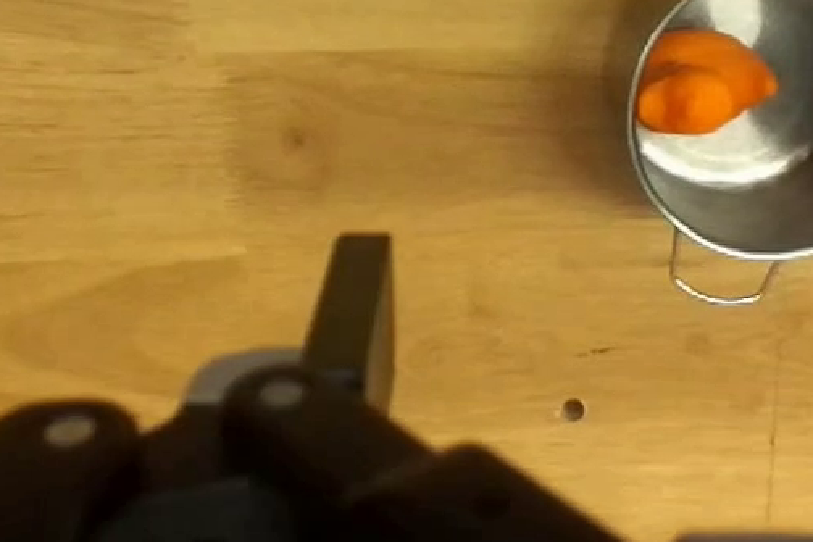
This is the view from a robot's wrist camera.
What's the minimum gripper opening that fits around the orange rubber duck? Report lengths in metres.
Something like 0.048 metres.
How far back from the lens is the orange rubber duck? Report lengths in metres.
The orange rubber duck sits about 0.393 metres away.
